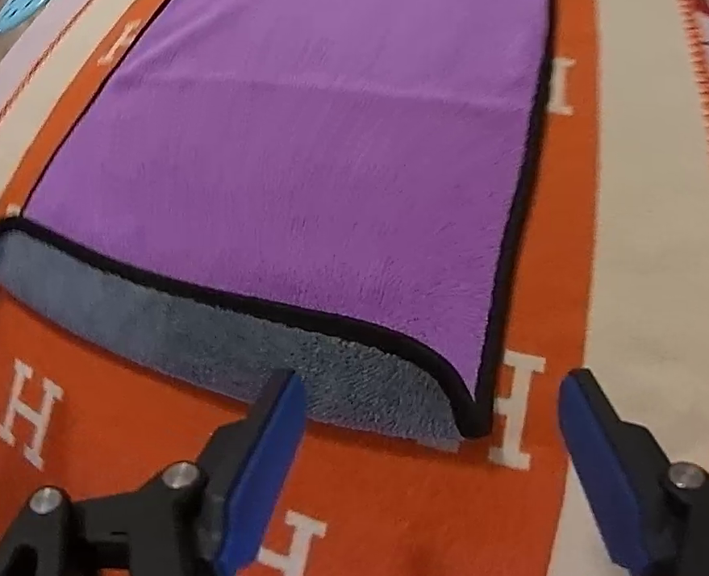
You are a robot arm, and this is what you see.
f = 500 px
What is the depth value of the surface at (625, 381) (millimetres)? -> 175 mm
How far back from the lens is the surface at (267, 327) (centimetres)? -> 19 cm
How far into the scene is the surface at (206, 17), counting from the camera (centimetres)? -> 31 cm
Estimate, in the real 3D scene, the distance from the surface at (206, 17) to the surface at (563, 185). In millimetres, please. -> 270 mm
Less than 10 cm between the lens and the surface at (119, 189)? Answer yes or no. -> no
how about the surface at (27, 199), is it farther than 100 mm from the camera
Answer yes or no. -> yes
